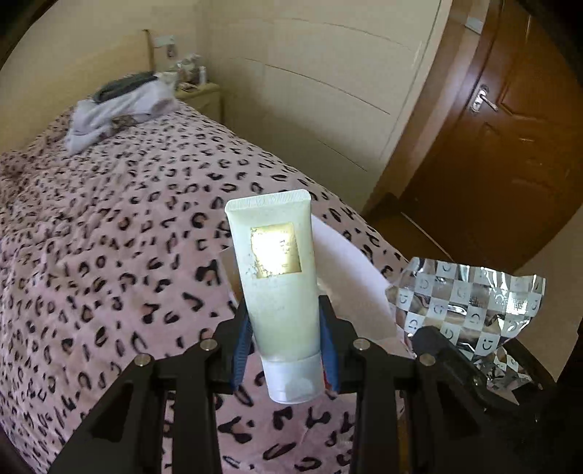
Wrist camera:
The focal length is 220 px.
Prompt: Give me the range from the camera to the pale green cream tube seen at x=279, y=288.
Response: About 9.9 cm.

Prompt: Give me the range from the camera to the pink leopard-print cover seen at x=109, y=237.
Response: About 36.4 cm.

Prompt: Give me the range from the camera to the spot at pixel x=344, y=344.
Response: About 7.9 cm.

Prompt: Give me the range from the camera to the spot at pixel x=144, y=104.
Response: About 62.4 cm.

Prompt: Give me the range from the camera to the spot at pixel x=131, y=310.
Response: About 28.9 cm.

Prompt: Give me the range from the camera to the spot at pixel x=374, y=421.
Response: About 4.2 cm.

